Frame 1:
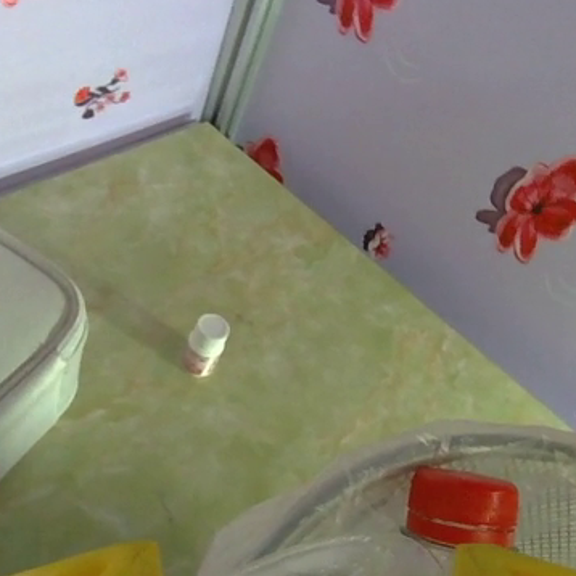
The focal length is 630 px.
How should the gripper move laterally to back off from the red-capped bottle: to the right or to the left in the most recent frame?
left
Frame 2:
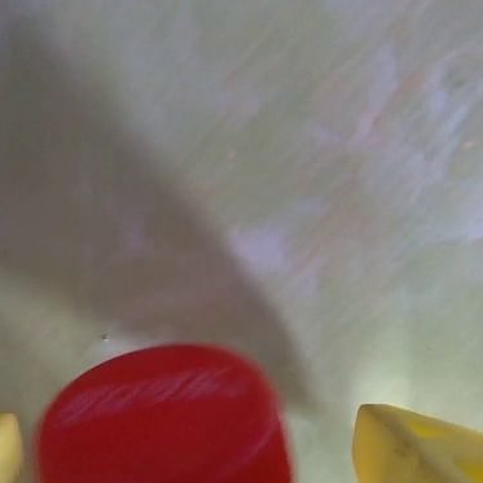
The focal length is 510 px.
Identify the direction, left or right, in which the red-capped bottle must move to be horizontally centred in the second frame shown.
right
